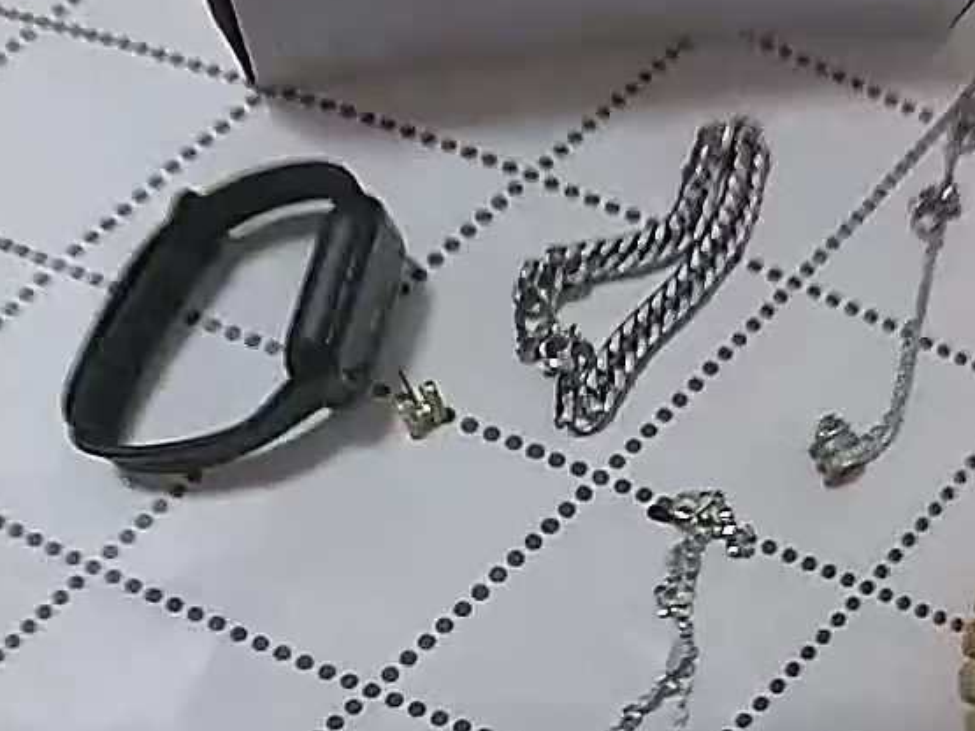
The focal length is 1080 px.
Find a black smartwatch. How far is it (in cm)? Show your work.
Position in the image: (352, 283)
Edge pixels: (170, 473), (329, 163)
Apparent span = √((329 − 170)² + (473 − 163)²) = 348 px
True span ≈ 6.9 cm
Depth = focal length × true span ÷ apparent span = 1080 × 6.9 ÷ 348 = 21.4 cm
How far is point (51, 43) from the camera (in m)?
0.25
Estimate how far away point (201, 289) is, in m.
0.23
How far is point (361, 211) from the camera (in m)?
0.20
